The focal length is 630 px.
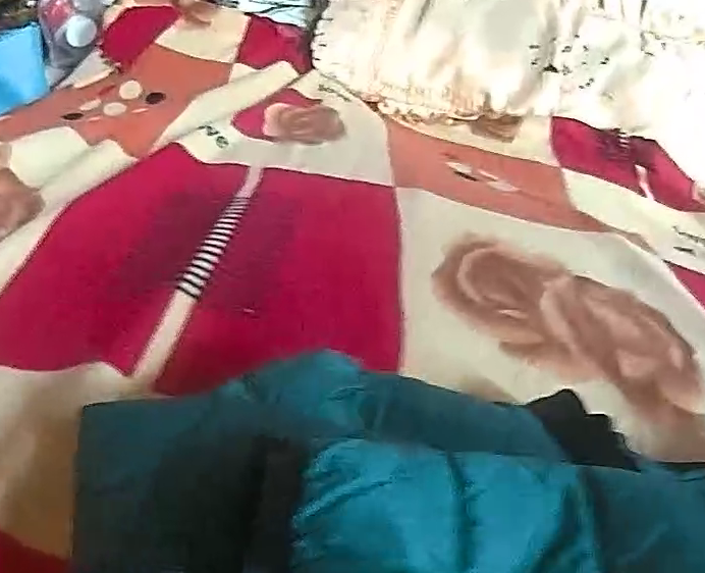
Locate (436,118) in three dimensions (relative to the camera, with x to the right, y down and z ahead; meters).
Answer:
(0.123, -0.259, 0.931)

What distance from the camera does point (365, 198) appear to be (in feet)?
1.759

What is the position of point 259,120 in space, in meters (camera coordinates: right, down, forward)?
(-0.106, -0.192, 0.697)

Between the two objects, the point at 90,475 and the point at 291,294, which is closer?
the point at 90,475

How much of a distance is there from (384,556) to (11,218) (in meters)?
0.432

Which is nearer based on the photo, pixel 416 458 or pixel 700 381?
pixel 416 458

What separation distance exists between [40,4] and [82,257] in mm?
824

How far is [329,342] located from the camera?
0.351m

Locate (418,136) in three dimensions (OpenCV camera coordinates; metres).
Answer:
(0.084, -0.203, 0.823)

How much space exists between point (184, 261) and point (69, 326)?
89 mm

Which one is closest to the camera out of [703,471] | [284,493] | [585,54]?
[284,493]

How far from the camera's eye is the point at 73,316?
1.129ft

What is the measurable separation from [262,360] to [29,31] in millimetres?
786

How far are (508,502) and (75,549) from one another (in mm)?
132

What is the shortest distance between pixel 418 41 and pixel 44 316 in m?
0.744

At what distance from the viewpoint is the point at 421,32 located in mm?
909

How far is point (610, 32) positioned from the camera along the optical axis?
969 millimetres

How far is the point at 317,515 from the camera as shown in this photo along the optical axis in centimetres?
14.3

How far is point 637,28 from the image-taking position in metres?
0.993

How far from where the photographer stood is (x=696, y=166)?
91.7 cm

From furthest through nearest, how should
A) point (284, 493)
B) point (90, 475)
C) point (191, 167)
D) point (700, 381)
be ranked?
point (191, 167)
point (700, 381)
point (90, 475)
point (284, 493)

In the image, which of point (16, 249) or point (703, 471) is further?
point (16, 249)

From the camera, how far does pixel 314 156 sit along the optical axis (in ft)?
2.032
